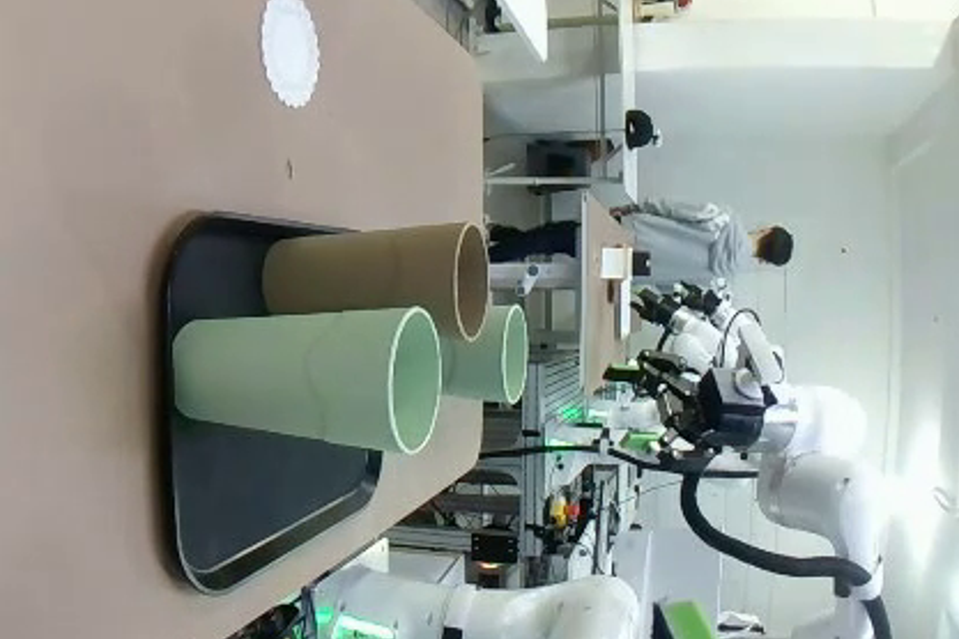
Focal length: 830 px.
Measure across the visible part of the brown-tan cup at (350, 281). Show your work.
Physical size: about 16.5 cm
Edges: (263, 281), (488, 281)
Size in pixels = 488 - 263 = 225 px
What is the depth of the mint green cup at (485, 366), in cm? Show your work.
Physical size: about 6.4 cm
Edges: (485, 316), (485, 398)
Size in pixels = 398 - 316 = 82 px
Distance from the camera = focal length * physical size / size in pixels = 830 * 6.4 / 82 = 64.8 cm
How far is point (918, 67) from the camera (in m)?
3.54
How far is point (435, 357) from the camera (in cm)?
49.8
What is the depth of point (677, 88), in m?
4.18
